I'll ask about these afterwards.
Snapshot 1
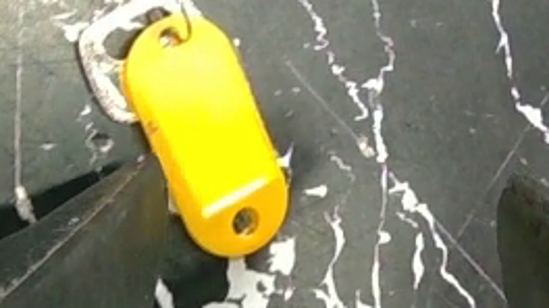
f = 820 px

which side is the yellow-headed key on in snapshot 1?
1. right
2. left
2.
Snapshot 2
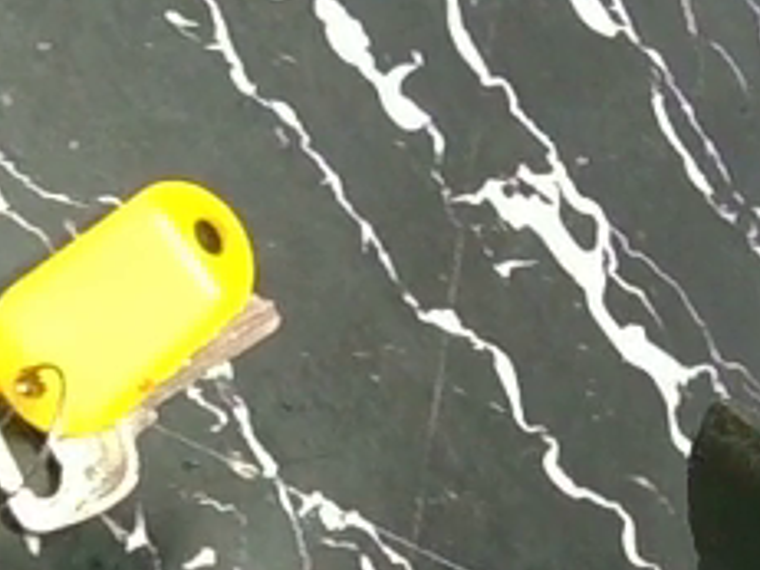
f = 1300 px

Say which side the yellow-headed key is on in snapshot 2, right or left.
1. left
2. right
1.
